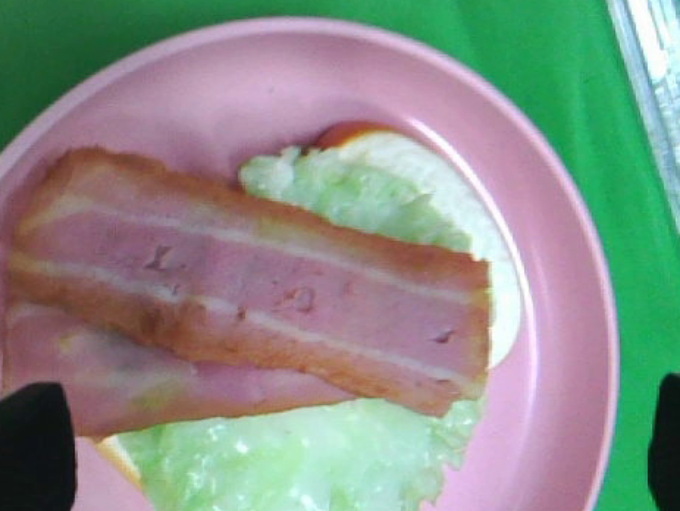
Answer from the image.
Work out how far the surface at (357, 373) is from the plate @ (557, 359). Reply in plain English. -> Around 81 mm, point to point.
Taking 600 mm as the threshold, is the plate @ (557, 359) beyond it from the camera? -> No.
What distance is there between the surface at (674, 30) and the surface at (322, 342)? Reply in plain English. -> Around 195 mm, point to point.
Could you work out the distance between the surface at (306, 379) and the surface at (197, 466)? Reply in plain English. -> That's roughly 36 mm.
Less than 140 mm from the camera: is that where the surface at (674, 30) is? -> No.
